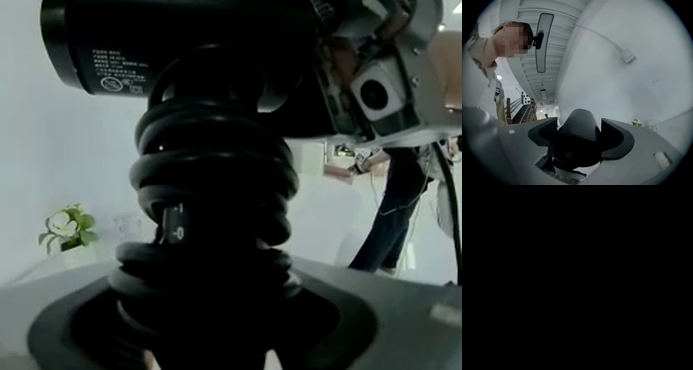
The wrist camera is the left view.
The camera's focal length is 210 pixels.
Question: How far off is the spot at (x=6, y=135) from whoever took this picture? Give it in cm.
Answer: The camera is 29.1 cm from the spot at (x=6, y=135).

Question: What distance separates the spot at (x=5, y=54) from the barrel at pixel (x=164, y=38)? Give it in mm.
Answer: I'd say 486 mm.

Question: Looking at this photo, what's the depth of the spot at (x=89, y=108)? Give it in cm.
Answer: It's roughly 43.2 cm from the lens.

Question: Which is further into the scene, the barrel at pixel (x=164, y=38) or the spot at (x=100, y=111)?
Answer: The spot at (x=100, y=111), I'd say.

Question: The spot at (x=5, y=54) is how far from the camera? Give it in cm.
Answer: Estimated at 23.6 cm.

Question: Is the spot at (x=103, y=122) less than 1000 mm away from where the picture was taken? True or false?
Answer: True.

